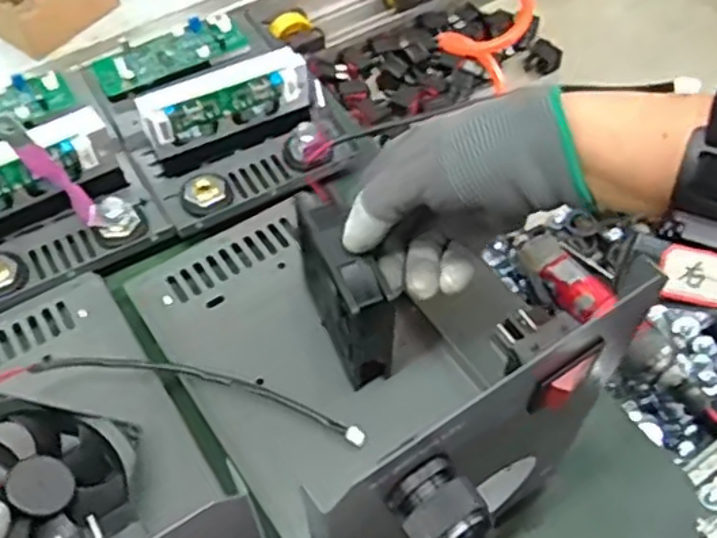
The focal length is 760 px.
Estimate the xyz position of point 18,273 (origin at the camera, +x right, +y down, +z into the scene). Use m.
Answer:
(-0.230, 0.003, 0.519)

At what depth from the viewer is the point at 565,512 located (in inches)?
17.61

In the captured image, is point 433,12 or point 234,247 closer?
point 234,247

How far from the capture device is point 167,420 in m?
0.448

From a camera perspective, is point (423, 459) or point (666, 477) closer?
point (423, 459)

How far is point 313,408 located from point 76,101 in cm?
33.0

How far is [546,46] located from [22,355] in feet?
1.898

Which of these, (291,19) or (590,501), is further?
(291,19)

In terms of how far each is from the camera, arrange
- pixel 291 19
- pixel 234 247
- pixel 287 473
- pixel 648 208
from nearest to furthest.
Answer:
pixel 648 208
pixel 287 473
pixel 234 247
pixel 291 19

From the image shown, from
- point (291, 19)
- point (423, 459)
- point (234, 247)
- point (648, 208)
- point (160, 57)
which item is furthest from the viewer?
point (291, 19)

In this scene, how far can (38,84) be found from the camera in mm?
615

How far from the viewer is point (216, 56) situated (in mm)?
644

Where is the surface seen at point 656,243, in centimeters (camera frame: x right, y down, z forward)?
(13.7, -1.2, 34.6)

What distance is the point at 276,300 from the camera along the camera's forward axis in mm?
514

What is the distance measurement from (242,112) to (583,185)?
30.4 centimetres

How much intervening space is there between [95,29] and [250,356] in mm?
378

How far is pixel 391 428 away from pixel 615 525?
14.4cm

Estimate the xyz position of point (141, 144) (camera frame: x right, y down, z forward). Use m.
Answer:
(-0.171, -0.098, 0.606)

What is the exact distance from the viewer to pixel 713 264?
33.7 cm

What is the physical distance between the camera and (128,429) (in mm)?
432

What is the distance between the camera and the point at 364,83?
0.748m

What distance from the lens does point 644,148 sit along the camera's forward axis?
13.26 inches

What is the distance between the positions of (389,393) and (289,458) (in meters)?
0.074
